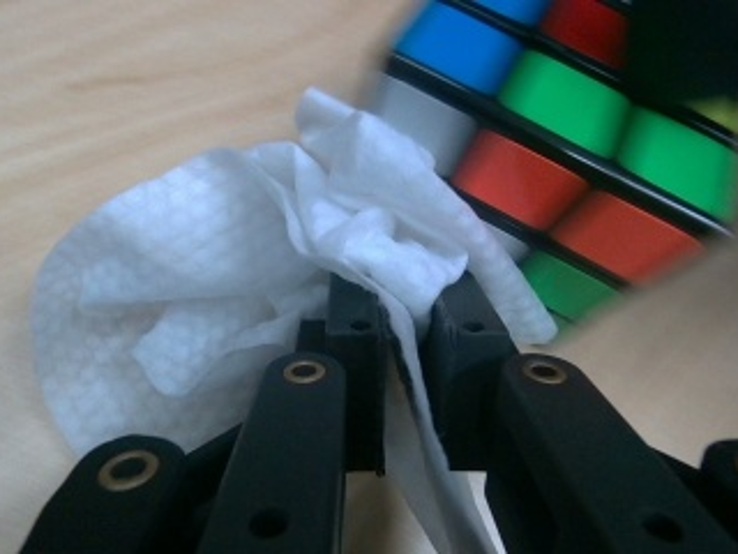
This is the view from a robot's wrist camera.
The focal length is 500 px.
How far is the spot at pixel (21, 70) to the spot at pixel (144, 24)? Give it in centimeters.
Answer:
3.5
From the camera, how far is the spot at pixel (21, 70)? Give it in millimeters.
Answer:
127
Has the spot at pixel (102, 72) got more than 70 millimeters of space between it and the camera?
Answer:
yes
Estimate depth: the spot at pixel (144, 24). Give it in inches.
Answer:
5.6
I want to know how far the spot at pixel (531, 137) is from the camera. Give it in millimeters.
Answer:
69
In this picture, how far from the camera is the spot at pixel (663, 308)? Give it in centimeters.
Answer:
13.2
